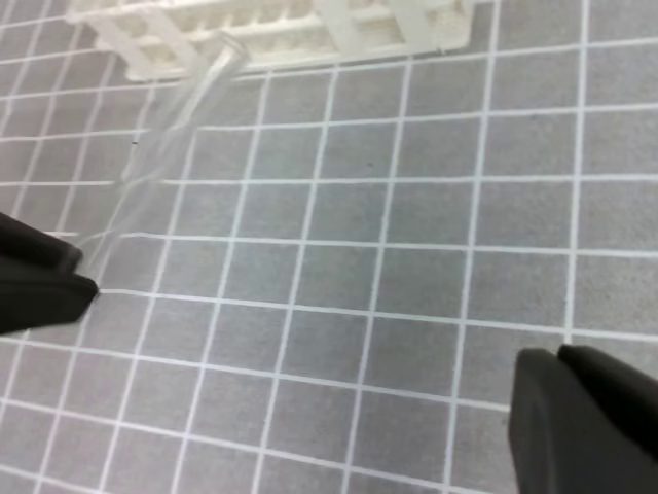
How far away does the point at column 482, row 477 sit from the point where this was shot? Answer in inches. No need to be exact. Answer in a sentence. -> That's 11 inches.
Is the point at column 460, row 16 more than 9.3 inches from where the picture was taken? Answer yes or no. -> Yes.
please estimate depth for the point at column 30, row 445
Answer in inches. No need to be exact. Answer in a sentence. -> It's 15 inches away.
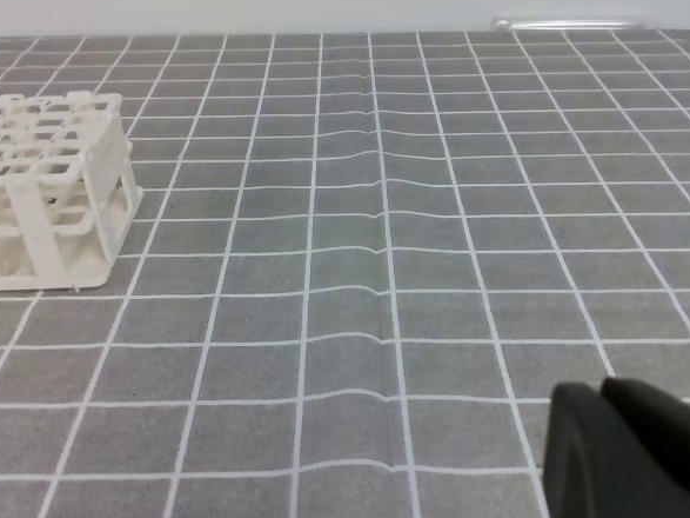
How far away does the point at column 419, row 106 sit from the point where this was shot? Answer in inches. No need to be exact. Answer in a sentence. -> That's 23 inches.
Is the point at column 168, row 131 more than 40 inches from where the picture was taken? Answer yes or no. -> No.
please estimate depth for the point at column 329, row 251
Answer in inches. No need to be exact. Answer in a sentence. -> It's 16 inches away.
